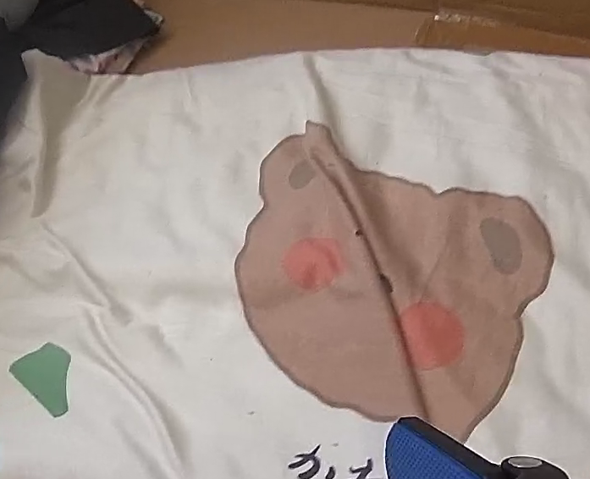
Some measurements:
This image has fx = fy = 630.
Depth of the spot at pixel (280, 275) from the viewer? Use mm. 366
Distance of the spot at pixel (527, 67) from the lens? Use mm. 430
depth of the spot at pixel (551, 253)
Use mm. 334
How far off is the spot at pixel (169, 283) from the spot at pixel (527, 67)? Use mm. 298
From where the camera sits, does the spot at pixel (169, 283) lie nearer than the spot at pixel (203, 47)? yes
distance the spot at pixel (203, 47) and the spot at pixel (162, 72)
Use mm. 64
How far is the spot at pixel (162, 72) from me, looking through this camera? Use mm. 534
